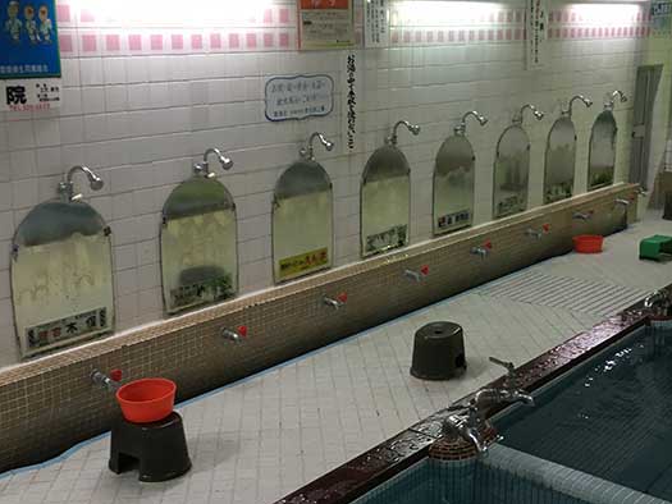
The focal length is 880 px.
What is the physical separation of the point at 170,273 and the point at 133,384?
0.86 metres

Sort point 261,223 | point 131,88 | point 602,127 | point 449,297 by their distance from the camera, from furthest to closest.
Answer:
point 602,127
point 449,297
point 261,223
point 131,88

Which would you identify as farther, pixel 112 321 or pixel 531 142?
pixel 531 142

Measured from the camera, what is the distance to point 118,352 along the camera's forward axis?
464cm

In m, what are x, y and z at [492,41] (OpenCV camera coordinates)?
(1.25, -1.68, 7.11)

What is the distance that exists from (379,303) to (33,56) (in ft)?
10.3

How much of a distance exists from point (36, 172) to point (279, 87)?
5.69 feet

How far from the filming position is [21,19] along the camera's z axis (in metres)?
4.07

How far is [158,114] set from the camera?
477cm

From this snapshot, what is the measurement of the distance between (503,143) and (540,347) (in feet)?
7.32

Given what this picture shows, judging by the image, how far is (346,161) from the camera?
6048 millimetres

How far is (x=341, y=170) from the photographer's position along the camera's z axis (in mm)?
6026

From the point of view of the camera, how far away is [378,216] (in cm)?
641

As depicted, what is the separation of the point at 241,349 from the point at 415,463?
1.77 meters

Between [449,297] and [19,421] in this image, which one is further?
[449,297]

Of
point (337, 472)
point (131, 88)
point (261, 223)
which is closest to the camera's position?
point (337, 472)

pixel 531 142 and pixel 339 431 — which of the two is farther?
pixel 531 142

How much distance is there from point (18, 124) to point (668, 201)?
768cm

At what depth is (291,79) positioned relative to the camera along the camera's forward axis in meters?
5.50

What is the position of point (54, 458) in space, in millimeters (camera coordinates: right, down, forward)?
(-1430, 1050, 4397)

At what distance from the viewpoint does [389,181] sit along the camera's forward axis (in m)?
6.45

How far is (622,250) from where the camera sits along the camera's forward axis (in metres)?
8.45

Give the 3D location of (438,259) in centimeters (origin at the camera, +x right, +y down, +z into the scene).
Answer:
(79, 6, 685)
